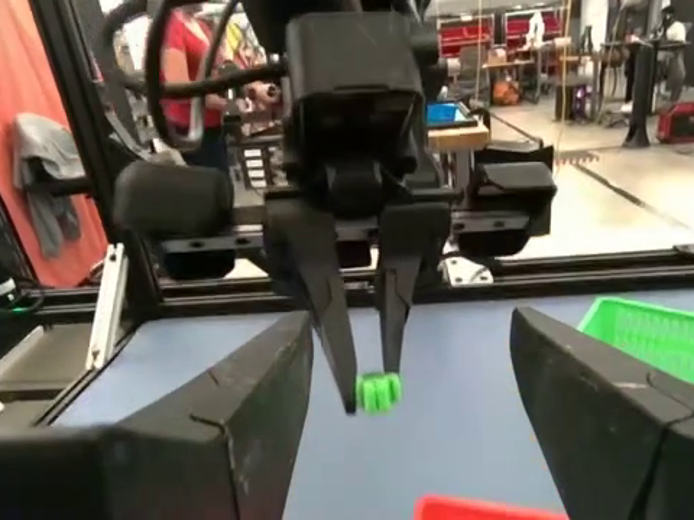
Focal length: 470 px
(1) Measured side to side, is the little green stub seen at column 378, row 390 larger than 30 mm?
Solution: No
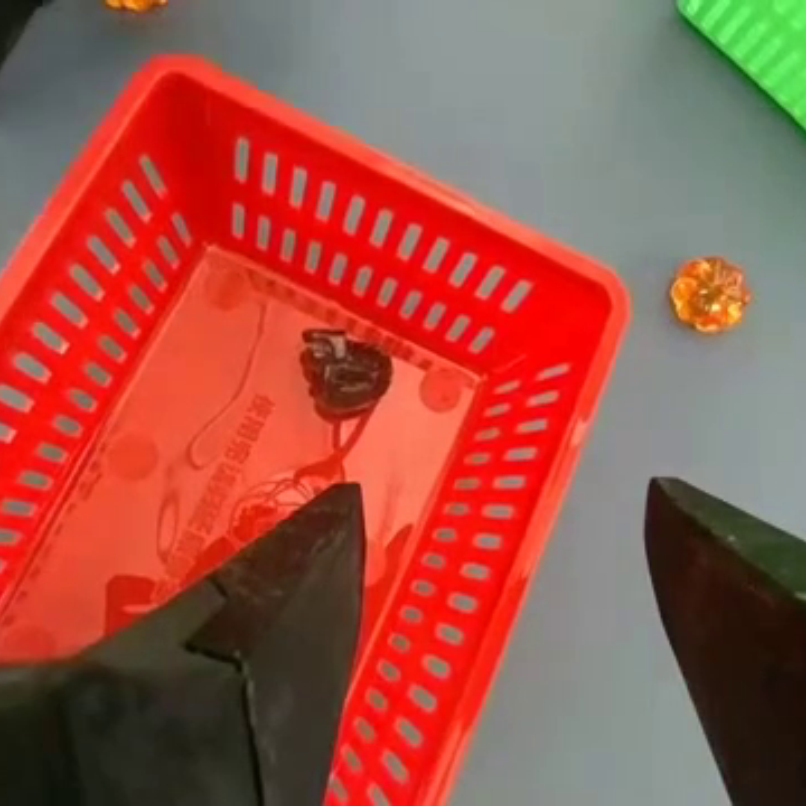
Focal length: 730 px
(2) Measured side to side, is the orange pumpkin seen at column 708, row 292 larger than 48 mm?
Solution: No
